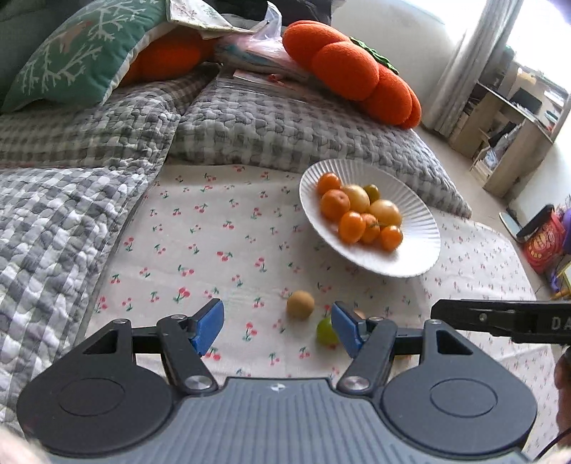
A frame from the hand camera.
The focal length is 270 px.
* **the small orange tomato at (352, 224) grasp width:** 3.2 cm
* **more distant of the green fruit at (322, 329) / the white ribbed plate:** the white ribbed plate
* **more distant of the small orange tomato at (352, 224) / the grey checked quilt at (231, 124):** the grey checked quilt
